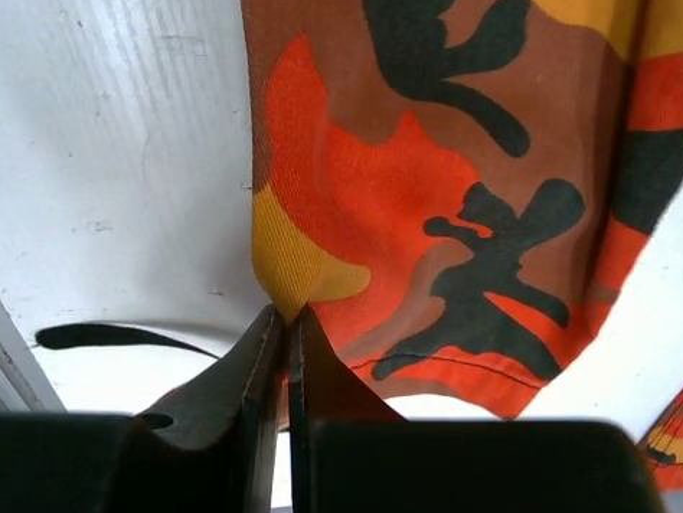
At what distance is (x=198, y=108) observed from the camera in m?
0.17

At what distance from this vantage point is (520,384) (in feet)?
0.84

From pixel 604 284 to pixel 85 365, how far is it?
0.701 ft

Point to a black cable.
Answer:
(126, 337)

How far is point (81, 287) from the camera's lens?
0.685 ft

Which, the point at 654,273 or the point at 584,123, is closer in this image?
the point at 584,123

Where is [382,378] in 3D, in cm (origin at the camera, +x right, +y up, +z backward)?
(1.8, -5.3, -24.7)

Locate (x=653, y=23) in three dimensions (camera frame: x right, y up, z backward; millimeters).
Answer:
(85, 63, -156)

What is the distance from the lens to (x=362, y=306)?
20.1cm

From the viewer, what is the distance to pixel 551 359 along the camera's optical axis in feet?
0.81

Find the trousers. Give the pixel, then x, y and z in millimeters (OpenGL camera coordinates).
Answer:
[456, 192], at (38, 21, -190)

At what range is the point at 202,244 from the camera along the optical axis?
0.20 meters

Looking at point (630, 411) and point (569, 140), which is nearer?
point (569, 140)

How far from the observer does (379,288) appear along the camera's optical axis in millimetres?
202

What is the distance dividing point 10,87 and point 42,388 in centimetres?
14.5

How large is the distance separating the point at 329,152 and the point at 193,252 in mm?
66

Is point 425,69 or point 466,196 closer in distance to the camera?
point 425,69

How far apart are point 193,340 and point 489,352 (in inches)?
4.92

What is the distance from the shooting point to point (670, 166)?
178 millimetres
